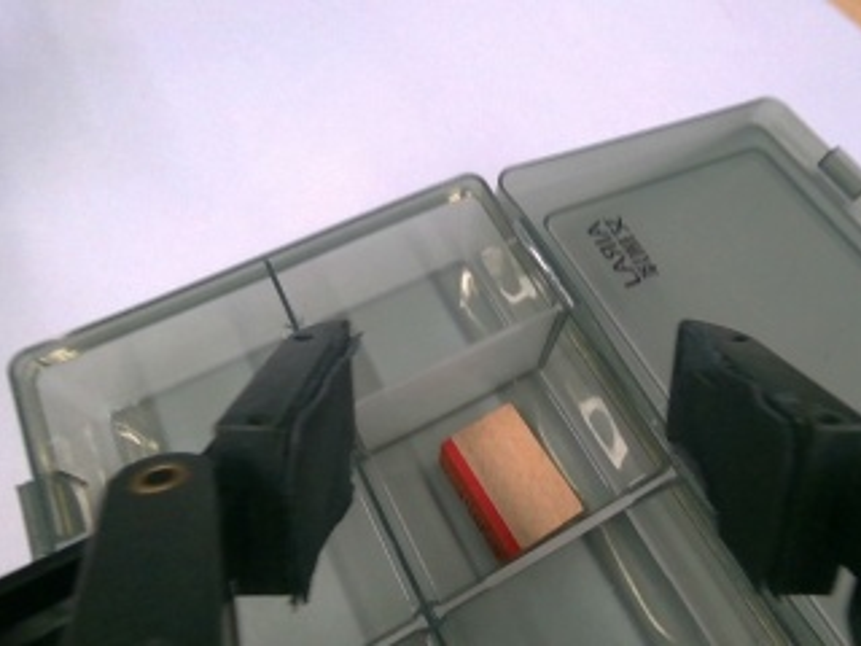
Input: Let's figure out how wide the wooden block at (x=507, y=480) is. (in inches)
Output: 1.0 in wide.
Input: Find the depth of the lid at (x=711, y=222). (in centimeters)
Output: About 20.8 cm from the camera.
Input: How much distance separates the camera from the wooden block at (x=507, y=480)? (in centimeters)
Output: Approximately 15.5 cm.
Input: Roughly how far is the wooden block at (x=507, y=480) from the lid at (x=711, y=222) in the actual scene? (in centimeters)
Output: approx 12.1 cm
